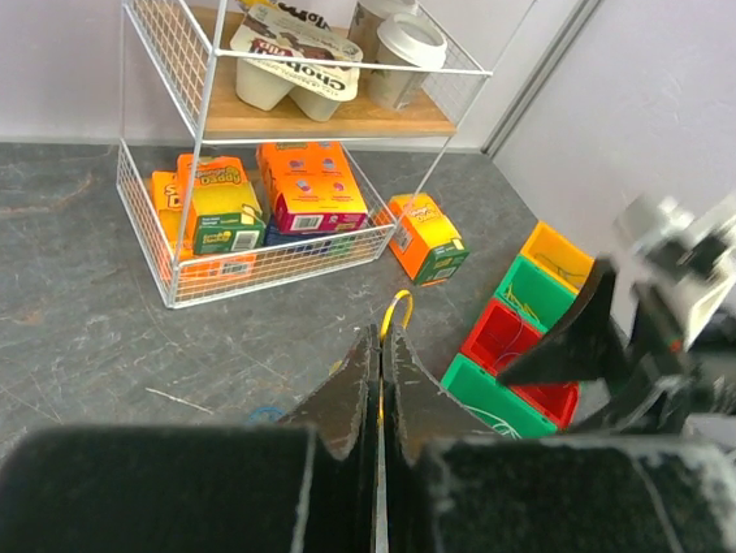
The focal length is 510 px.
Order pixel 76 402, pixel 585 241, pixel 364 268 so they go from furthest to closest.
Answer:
pixel 585 241, pixel 364 268, pixel 76 402

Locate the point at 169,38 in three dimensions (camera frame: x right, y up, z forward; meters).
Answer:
(-0.174, 0.209, 0.450)

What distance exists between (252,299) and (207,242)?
104 mm

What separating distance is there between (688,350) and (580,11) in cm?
82.7

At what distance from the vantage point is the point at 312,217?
59.9 centimetres

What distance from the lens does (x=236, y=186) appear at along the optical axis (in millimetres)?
588

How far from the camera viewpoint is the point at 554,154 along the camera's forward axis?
100.0 cm

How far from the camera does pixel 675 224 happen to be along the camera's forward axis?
0.25m

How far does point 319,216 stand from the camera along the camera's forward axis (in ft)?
1.98

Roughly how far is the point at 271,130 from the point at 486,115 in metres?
0.72

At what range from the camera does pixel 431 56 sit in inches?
19.01

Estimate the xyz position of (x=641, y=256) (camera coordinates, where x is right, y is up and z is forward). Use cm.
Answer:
(14.4, 1.0, 26.1)

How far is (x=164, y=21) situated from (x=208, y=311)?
30.1cm

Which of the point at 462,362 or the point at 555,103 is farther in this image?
the point at 555,103

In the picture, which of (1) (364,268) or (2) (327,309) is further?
(1) (364,268)

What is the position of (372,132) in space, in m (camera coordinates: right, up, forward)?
(0.005, 0.143, 0.503)

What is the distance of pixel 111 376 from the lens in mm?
508

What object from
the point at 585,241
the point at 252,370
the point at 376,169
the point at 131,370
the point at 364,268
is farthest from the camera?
the point at 585,241

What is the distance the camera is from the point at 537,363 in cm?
37.2

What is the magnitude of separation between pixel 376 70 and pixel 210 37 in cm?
15.9

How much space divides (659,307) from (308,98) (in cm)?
32.6

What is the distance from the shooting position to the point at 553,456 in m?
0.03

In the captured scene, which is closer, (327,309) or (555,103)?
(327,309)
